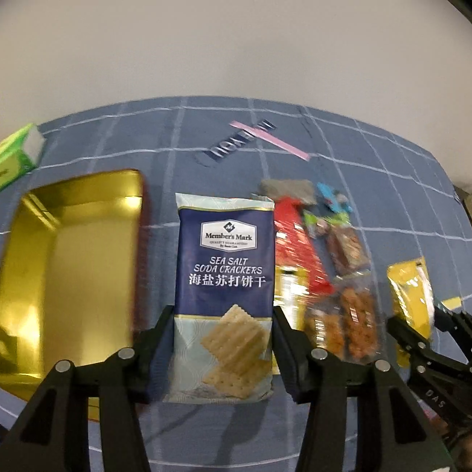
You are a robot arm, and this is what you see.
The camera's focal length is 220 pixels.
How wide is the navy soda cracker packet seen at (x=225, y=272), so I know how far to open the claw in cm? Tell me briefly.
roughly 4.9 centimeters
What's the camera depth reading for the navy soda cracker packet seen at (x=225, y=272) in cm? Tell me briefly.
11.0 centimeters, roughly.
